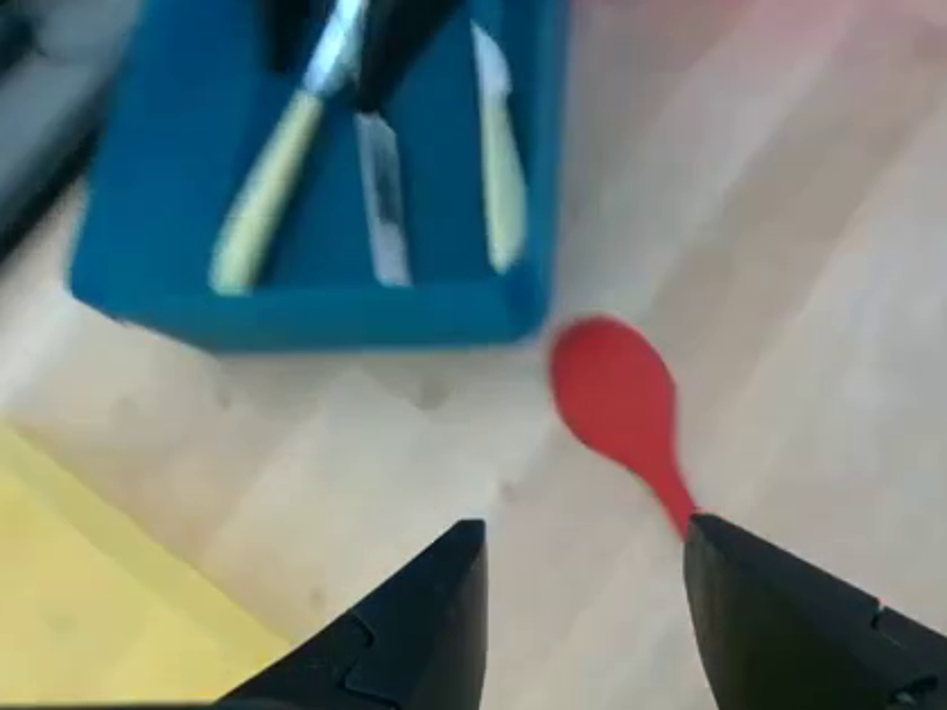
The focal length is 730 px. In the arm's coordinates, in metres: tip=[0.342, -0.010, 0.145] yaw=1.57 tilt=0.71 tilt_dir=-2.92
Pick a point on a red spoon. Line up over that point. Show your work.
Red spoon: at (620, 408)
Going straight down, the gripper lands at: (628, 616)
Offset right in the image ≈ 0.001 m
Offset up in the image ≈ 0.074 m
Image right, in the arm's axes = (cos(yaw), sin(yaw)) = (cos(1.57), sin(1.57)) = (0.001, 1.000)
Image up, in the arm's axes = (-sin(yaw), cos(yaw)) = (-1.000, 0.001)
Move = offset right · image right + offset up · image up = 0.001 · (0.001, 1.000) + 0.074 · (-1.000, 0.001) = (-0.074, 0.001) m
New position = tip + move = (0.342, -0.010) + (-0.074, 0.001) = (0.268, -0.009) m
Length of the move = √((-0.074)² + 0.001²) = 0.074 m
Lined up before the move (within 0.02 m)? 0.074 ≥ 0.02, so no
